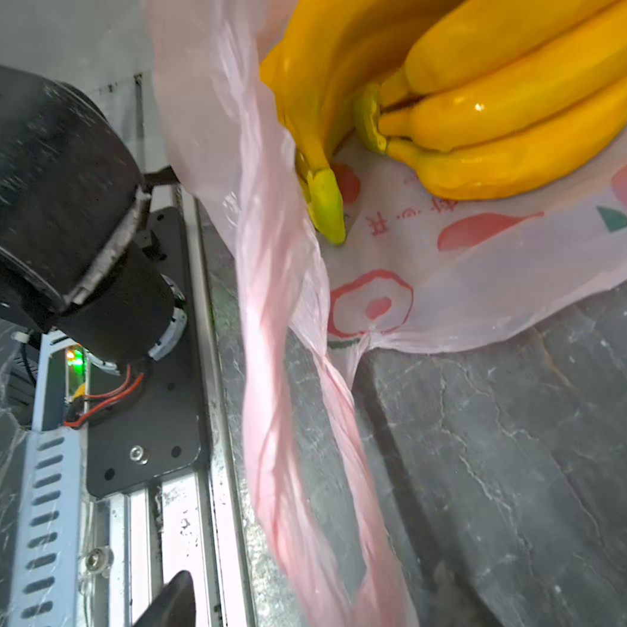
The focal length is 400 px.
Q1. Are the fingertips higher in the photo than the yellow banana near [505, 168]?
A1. No.

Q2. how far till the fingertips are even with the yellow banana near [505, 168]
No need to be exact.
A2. 20 cm along the approach axis.

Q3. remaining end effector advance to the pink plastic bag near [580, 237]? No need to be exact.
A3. The pink plastic bag near [580, 237]: 18 cm.

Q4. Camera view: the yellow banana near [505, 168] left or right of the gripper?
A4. The yellow banana near [505, 168]? right.

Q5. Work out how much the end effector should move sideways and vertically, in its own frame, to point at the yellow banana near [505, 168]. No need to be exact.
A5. The gripper should go 11 cm right and 8 cm up.

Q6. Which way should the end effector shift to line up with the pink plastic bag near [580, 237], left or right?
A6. Right, that's it.

